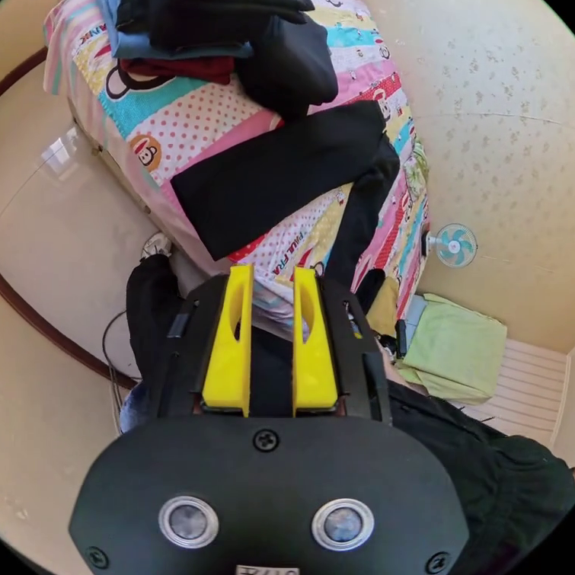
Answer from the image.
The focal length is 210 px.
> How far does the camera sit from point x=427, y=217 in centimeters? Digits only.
157.6
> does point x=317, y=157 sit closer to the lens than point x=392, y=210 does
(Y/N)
Y
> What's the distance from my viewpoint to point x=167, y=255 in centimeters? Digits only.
74.5
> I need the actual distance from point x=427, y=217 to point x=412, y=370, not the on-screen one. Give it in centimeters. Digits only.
159.8
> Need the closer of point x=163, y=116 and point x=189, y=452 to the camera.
point x=189, y=452
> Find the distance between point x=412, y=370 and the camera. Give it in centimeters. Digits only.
206.8
